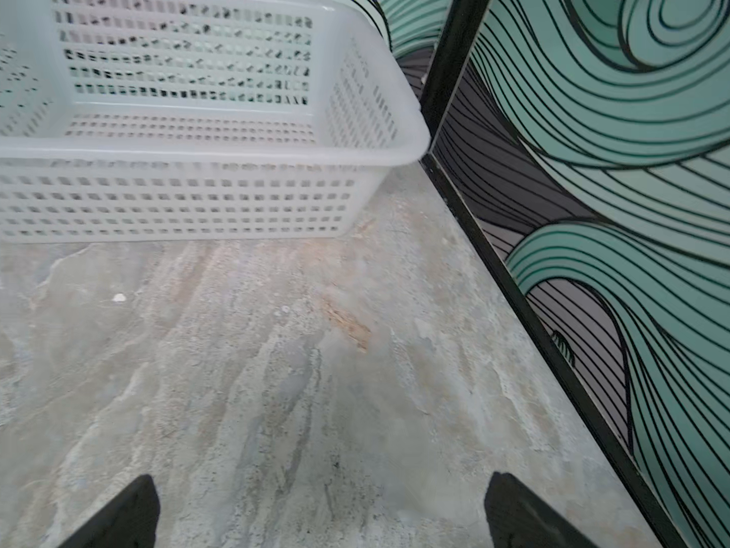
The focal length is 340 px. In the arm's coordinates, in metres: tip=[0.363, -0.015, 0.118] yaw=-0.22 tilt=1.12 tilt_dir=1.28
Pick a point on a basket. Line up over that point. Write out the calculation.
Basket: at (83, 120)
Going straight down, the gripper lands at: (288, 532)
Gap right in the image ≈ -0.234 m
Gap up in the image ≈ 0.344 m
Image right, in the arm's axes = (cos(yaw), sin(yaw)) = (cos(-0.22), sin(-0.22)) = (0.976, -0.218)
Image up, in the arm's axes = (-sin(yaw), cos(yaw)) = (0.218, 0.976)
Move = gap right × image right + gap up × image up = -0.234 × (0.976, -0.218) + 0.344 × (0.218, 0.976) = (-0.153, 0.387) m
Goal = tip + move = (0.363, -0.015) + (-0.153, 0.387) = (0.210, 0.372) m
Length of the move = √((-0.153)² + 0.387²) = 0.416 m
Lined up already (within 0.02 m)? 0.416 ≥ 0.02, so no
